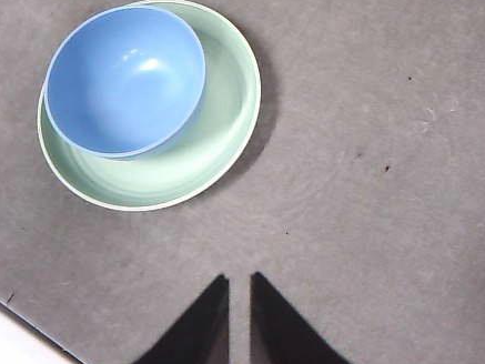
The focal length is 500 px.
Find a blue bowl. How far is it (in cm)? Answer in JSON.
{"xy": [123, 86], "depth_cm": 45.9}
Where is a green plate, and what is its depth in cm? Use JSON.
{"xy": [160, 178], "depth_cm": 42.6}
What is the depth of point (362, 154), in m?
0.412
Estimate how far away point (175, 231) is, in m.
0.419
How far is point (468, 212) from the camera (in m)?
0.385
